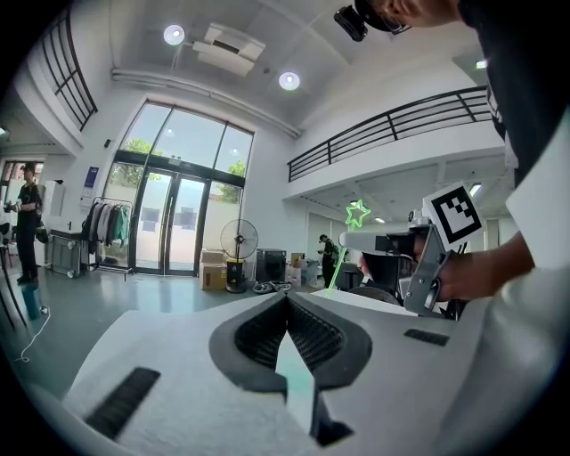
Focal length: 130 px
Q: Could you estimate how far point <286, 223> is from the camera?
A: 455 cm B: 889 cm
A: A
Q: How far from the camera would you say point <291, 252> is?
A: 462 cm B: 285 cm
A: A
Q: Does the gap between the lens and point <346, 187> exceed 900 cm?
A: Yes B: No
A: B
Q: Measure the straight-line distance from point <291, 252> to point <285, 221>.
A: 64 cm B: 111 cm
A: B
